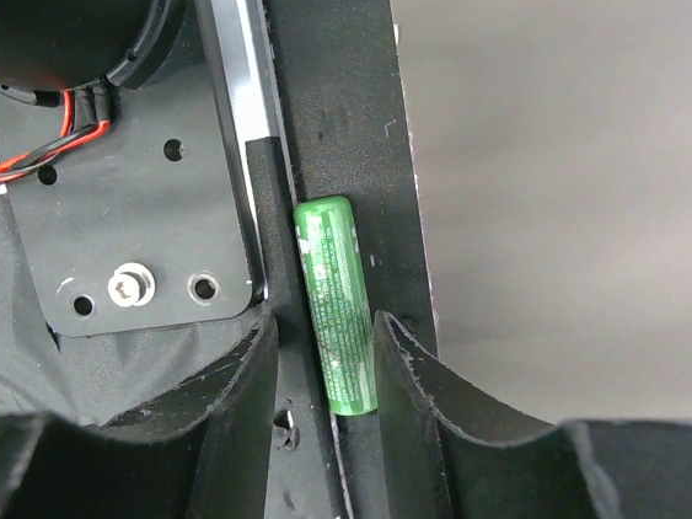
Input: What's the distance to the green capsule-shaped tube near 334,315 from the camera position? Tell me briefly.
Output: 0.147 m or so.
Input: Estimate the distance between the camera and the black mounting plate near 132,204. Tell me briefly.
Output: About 0.135 m.
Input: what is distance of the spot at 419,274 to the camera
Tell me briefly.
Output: Approximately 0.157 m.
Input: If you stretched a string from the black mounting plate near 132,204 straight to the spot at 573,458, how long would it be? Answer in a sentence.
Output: I get 0.131 m.
